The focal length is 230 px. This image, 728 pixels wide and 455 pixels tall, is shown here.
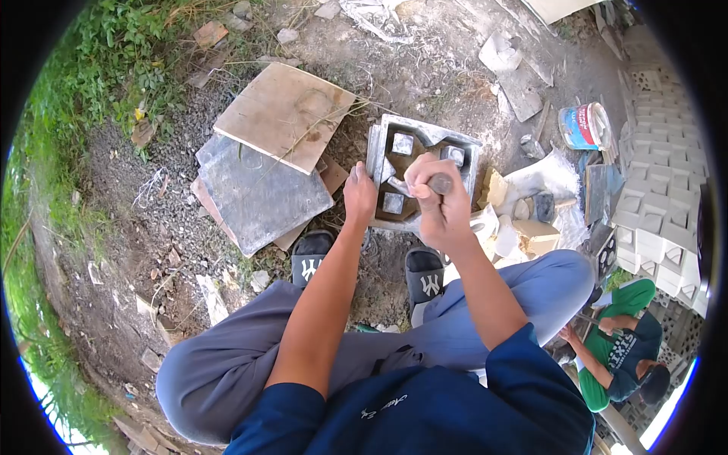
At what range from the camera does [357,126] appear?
0.541 m

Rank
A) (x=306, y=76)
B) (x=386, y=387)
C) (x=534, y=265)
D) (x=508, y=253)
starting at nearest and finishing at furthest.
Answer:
(x=386, y=387) < (x=534, y=265) < (x=306, y=76) < (x=508, y=253)

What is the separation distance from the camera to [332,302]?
1.042 ft

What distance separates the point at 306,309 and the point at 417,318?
1.342ft

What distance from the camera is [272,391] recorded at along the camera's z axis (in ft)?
0.691

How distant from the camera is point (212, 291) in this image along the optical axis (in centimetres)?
57.9

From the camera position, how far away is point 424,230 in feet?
0.853

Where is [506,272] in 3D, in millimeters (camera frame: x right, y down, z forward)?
(313, 78, 420)

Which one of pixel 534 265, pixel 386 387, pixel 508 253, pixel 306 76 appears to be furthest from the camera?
pixel 508 253

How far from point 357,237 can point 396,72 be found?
1.515 ft

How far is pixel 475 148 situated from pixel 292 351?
51.4 centimetres

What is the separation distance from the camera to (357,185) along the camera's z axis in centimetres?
43.0

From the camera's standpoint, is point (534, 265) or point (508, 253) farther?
point (508, 253)

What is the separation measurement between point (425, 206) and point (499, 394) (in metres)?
0.246

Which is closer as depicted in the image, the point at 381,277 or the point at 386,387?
the point at 386,387

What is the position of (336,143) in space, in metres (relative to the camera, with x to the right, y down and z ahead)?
(-0.056, -0.226, 0.542)

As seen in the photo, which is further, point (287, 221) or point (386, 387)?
point (287, 221)

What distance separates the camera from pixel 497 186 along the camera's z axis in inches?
22.83

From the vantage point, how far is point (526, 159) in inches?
23.61

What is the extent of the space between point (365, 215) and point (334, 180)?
167 millimetres

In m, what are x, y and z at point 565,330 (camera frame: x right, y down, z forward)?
(1.021, 0.473, 0.741)

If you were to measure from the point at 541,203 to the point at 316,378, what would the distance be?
0.822 meters

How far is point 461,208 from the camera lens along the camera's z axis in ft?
0.747
